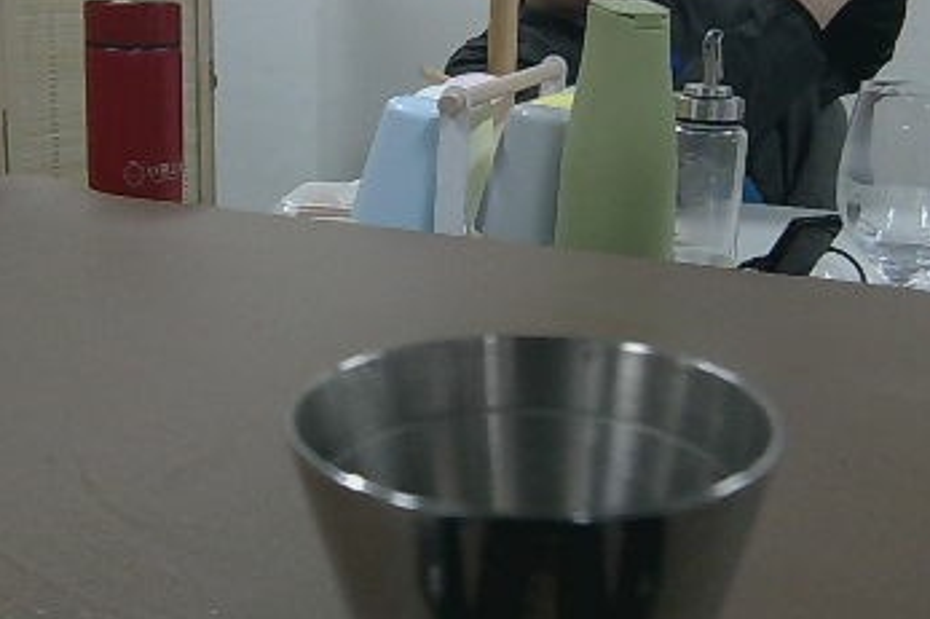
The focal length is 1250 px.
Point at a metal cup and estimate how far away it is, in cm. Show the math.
Pixel: (550, 604)
Edge pixels: (341, 584), (727, 584)
Span in the image = 727 - 341 = 386 px
Actual span ≈ 4.4 cm
Depth = focal length · actual span / span in the image = 1250 · 4.4 / 386 = 14.2 cm
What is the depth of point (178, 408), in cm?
44.7
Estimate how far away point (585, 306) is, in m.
0.579
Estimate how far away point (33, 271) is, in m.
0.616
